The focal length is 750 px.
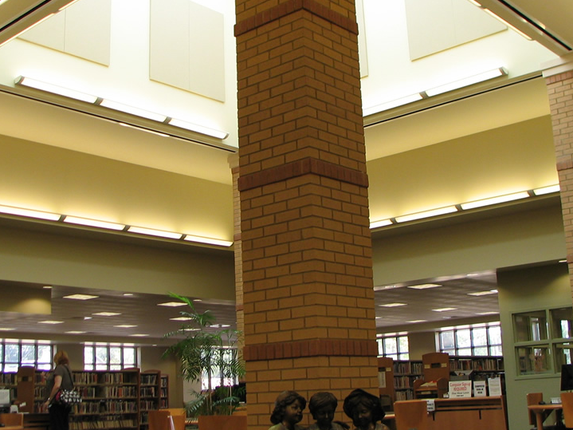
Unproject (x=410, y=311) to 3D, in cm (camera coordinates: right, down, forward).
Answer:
(373, 291, 2258)

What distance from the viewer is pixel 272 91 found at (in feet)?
19.3

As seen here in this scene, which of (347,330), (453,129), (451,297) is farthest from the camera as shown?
(451,297)

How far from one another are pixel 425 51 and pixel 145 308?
10240 mm

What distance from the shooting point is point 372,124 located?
12896 millimetres

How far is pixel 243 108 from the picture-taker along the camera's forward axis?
607 cm

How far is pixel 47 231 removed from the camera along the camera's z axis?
13787 mm

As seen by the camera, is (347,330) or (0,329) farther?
(0,329)

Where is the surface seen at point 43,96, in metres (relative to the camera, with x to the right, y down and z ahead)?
(-3.65, -1.78, 11.16)

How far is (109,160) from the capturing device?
46.6ft

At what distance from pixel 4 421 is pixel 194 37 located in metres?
7.02

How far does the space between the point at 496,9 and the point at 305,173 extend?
16.4ft

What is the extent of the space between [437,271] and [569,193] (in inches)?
201

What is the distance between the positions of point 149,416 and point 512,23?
268 inches

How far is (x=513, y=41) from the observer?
11191mm

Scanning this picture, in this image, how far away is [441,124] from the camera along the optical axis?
43.5 feet

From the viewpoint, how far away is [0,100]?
11316 millimetres

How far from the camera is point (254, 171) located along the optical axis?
590 cm

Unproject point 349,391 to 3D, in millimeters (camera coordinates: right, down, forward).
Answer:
(457, 1279, 5445)

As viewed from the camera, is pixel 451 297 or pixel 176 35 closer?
pixel 176 35

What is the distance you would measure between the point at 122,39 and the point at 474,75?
571 centimetres

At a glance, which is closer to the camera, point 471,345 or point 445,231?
point 445,231

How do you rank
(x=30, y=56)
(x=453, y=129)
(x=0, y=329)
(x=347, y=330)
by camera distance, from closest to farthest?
(x=347, y=330), (x=30, y=56), (x=453, y=129), (x=0, y=329)
